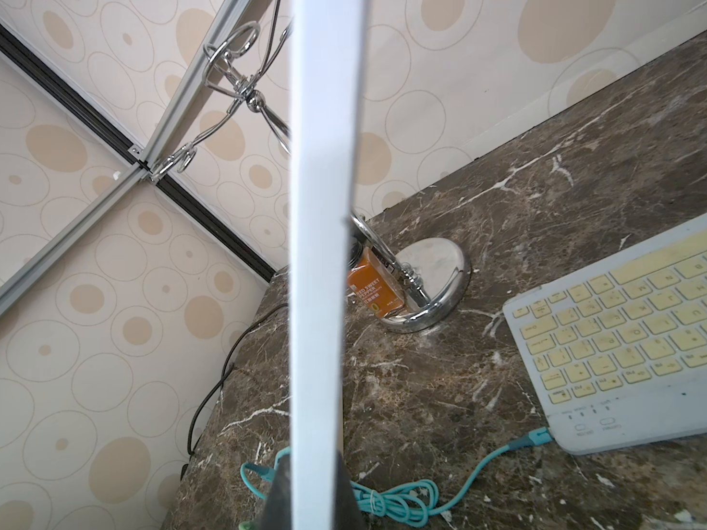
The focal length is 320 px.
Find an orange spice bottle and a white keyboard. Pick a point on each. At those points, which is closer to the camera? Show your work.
Orange spice bottle: at (371, 281), depth ≈ 40.2 cm
White keyboard: at (643, 339), depth ≈ 24.6 cm
Comparison: 24.6 < 40.2
Answer: white keyboard
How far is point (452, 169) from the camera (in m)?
0.606
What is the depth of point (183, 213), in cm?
85.6
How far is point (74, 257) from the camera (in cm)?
65.6
